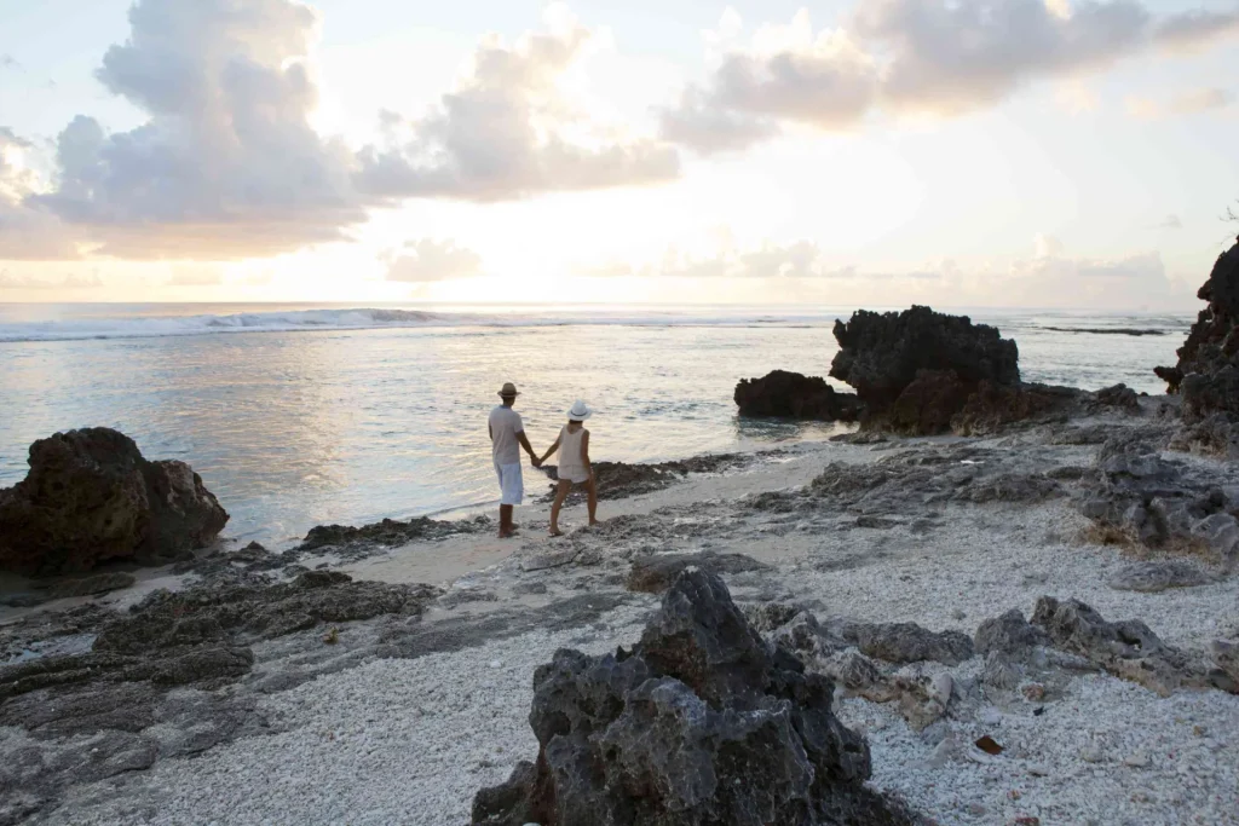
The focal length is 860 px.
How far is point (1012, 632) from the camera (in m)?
4.32
